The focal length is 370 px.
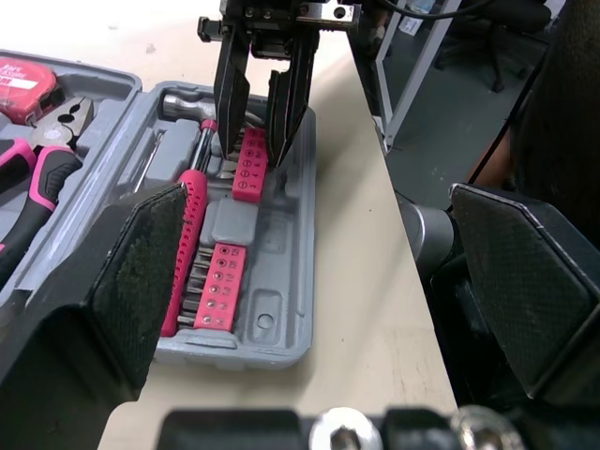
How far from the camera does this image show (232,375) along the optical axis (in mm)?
164

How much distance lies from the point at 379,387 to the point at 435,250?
0.224 m

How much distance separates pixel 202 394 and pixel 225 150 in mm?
131

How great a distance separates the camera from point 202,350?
0.480ft

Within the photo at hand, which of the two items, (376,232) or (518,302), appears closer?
(518,302)

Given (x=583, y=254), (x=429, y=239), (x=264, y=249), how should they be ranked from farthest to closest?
(x=429, y=239), (x=264, y=249), (x=583, y=254)

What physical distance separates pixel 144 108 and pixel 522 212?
23.3 cm

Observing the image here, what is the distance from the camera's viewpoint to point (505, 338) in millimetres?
75

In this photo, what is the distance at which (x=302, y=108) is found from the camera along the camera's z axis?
0.207 metres

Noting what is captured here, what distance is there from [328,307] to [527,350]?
0.134 m

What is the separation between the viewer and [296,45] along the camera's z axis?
0.203 metres

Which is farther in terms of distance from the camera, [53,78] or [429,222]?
[429,222]

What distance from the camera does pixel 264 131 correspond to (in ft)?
0.710

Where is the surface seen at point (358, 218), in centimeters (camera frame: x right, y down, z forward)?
(3.9, -0.3, 24.9)

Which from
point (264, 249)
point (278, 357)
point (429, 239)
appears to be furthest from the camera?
point (429, 239)

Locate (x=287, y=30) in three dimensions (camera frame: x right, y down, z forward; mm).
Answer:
(-7, -106, 201)

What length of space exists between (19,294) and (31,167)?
0.080 meters

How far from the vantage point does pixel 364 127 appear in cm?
33.3

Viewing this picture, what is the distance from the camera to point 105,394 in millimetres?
63

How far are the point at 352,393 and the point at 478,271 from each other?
4.27 inches

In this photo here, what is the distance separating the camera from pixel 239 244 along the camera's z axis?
0.186m

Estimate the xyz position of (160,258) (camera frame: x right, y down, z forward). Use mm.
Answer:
(-30, 7, 80)

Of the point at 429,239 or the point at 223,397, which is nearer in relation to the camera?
the point at 223,397
